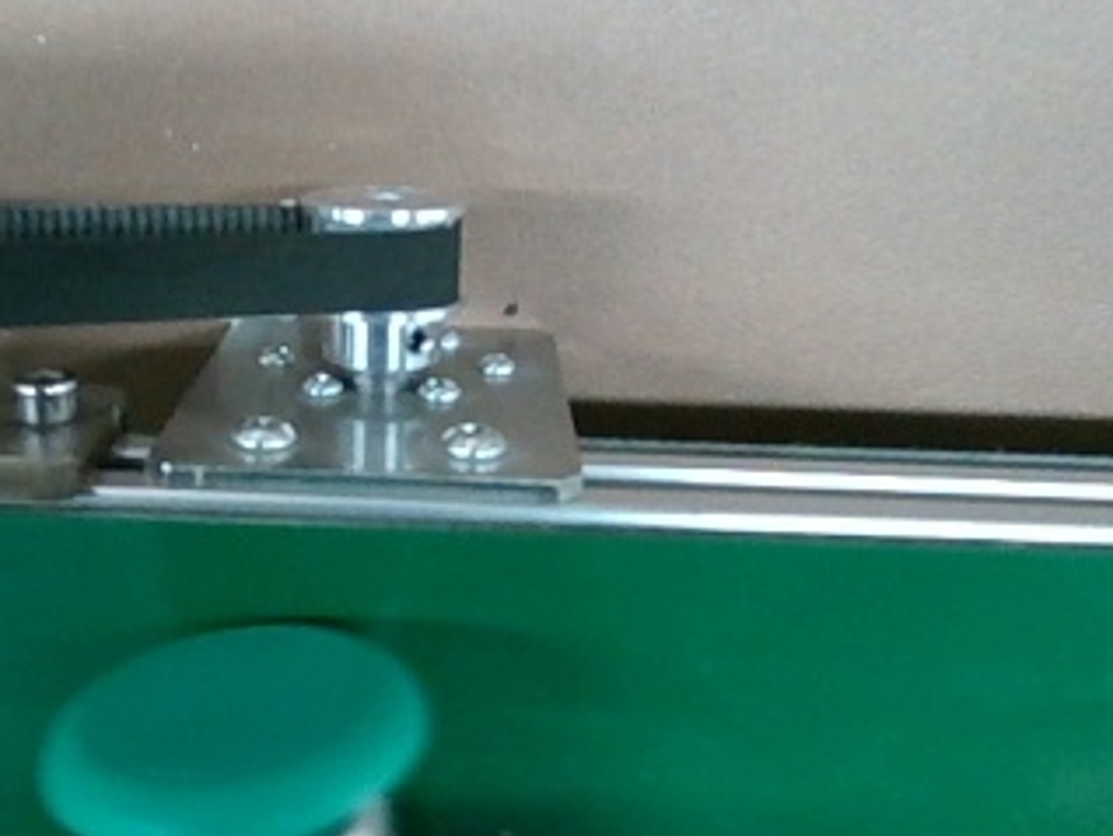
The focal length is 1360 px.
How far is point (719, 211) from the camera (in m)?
0.203
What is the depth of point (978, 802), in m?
0.164
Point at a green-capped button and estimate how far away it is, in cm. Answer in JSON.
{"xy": [218, 757], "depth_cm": 14.5}
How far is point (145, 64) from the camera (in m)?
0.196
